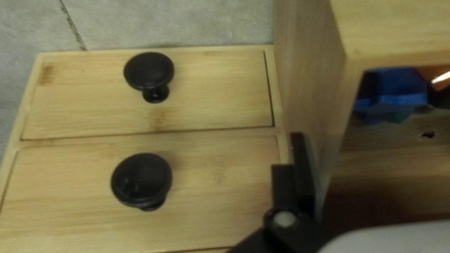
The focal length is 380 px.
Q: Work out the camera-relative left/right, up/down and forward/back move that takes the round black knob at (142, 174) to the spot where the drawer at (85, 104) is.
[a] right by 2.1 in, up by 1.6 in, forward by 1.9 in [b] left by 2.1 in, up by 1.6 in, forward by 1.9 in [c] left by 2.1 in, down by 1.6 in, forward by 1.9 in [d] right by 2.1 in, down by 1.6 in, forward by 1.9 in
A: [b] left by 2.1 in, up by 1.6 in, forward by 1.9 in
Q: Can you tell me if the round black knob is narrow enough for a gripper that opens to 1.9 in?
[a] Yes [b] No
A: [a] Yes
